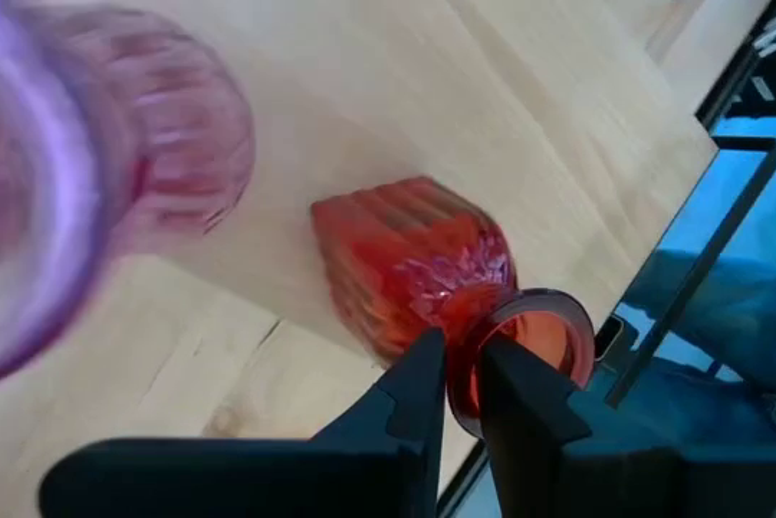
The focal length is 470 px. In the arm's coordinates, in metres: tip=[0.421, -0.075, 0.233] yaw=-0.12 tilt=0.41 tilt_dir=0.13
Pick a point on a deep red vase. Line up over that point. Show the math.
Deep red vase: pixel (417, 266)
Going straight down, the gripper lands at: (348, 257)
Offset right in the image ≈ -0.002 m
Offset up in the image ≈ 0.014 m
Image right, in the arm's axes = (cos(yaw), sin(yaw)) = (cos(-0.12), sin(-0.12)) = (0.993, -0.120)
Image up, in the arm's axes = (-sin(yaw), cos(yaw)) = (0.120, 0.993)
Move = offset right × image right + offset up × image up = -0.002 × (0.993, -0.120) + 0.014 × (0.120, 0.993) = (0.000, 0.014) m
Goal = tip + move = (0.421, -0.075) + (0.000, 0.014) = (0.421, -0.061) m
Length of the move = √(0.000² + 0.014²) = 0.014 m
Lined up before moving (within 0.02 m)? 0.014 < 0.02, so yes
